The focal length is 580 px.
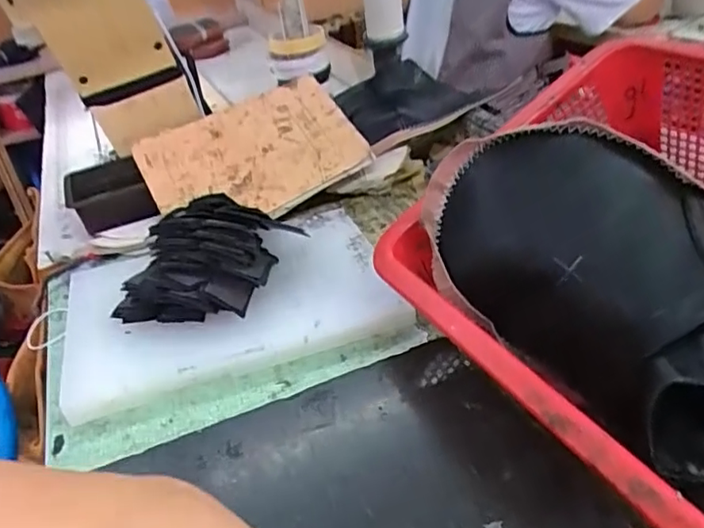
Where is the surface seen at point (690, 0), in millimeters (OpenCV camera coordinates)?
(770, -599, 1327)

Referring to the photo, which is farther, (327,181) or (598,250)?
(327,181)

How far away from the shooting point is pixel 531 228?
1.253 feet

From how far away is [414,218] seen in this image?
463mm

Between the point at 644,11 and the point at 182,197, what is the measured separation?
1076 mm

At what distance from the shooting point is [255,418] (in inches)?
16.43

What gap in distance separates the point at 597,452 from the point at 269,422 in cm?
21.8

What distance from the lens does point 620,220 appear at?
0.354 m

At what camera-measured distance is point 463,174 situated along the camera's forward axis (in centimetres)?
42.9

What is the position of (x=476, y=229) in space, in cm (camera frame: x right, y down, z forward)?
(8.8, -2.5, 41.5)

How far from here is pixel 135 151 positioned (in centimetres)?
77.8

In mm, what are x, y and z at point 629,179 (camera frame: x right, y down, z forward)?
(170, -52, 358)

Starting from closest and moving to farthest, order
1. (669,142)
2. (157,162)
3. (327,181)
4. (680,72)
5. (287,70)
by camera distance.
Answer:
(680,72) < (669,142) < (327,181) < (157,162) < (287,70)

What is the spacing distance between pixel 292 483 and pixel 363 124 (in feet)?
1.780

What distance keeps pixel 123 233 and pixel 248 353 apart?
310 millimetres

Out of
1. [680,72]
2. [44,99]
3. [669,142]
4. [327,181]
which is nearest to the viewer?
[680,72]

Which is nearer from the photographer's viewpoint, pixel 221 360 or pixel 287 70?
pixel 221 360

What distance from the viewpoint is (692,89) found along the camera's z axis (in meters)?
0.447

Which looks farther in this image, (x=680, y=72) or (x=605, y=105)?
(x=605, y=105)

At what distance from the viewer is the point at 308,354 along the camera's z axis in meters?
0.505

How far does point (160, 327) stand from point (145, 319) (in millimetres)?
17

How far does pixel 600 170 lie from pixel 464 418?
183 millimetres

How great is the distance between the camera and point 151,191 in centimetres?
76.4
